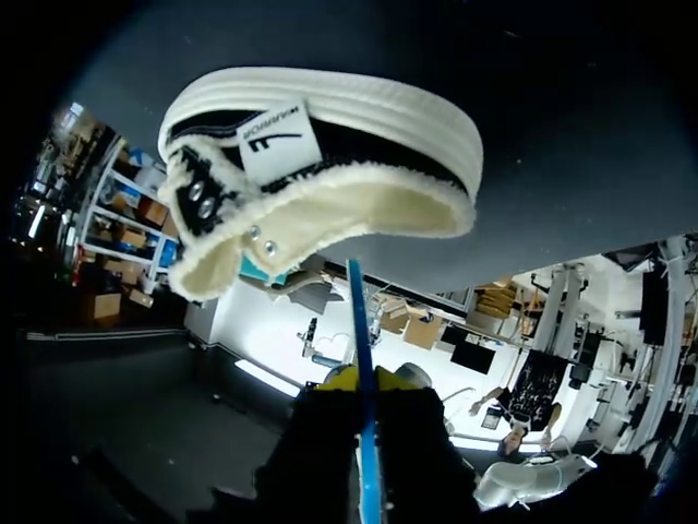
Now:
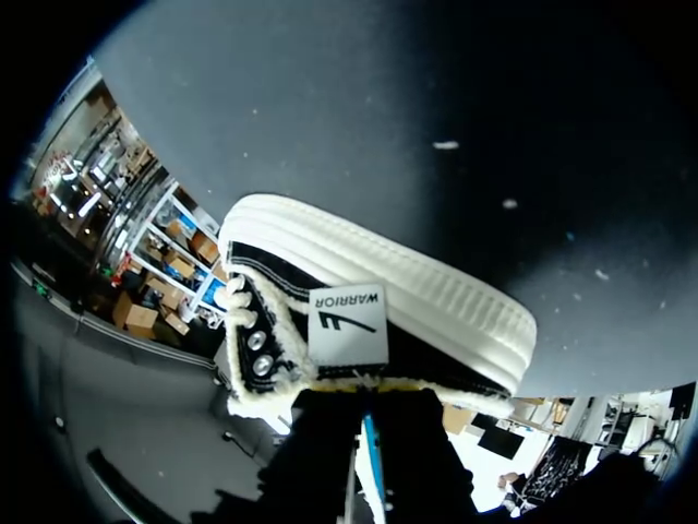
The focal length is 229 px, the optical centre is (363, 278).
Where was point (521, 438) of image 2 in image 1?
[493, 352]
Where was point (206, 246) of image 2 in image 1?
[153, 208]
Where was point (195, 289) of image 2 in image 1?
[151, 257]
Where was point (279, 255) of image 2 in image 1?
[209, 110]
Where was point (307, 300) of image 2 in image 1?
[236, 135]
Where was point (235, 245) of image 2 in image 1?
[172, 128]
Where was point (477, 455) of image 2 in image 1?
[450, 371]
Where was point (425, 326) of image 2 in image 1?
[347, 113]
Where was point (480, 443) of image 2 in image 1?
[452, 359]
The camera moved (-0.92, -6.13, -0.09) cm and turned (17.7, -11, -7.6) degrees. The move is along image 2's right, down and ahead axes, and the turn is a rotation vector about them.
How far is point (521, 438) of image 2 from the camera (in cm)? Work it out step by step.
Same point in image 1: (493, 352)
Lens distortion: too large to triangulate
Depth: about 176.5 cm
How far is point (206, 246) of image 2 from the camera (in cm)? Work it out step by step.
Same point in image 1: (153, 208)
Lens distortion: too large to triangulate
Depth: about 232.6 cm
